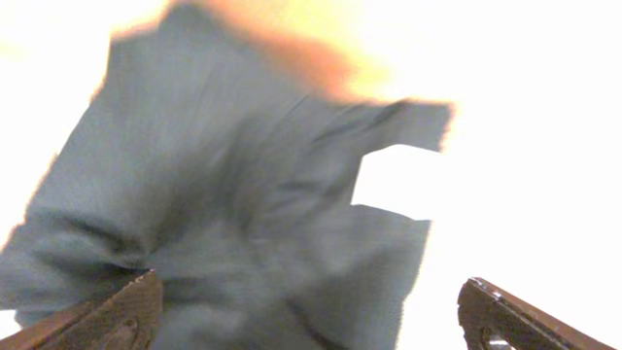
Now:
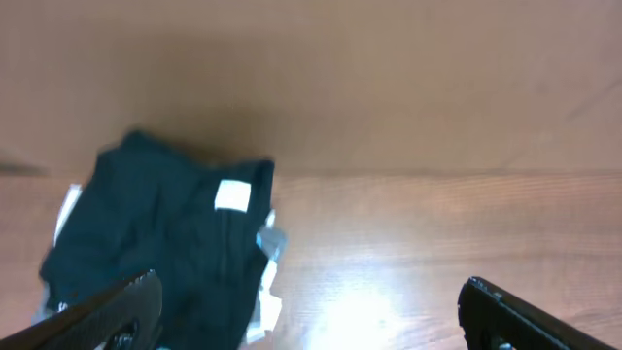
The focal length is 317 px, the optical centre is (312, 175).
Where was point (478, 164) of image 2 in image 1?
out of view
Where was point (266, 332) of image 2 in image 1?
out of view
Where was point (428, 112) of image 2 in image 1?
out of view
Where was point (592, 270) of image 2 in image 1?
out of view
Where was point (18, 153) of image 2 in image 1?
out of view
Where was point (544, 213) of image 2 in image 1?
out of view
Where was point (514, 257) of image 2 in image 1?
out of view
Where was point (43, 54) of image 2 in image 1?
out of view
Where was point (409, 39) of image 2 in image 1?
out of view
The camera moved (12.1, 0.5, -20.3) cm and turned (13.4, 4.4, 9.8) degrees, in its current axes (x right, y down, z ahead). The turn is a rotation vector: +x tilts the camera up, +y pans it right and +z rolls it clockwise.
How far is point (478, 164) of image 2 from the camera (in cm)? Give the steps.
In image 1: out of view, so can't triangulate
Estimated depth ~ 58.2 cm
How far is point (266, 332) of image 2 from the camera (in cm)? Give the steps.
In image 1: out of view, so can't triangulate
Estimated depth ~ 45.1 cm
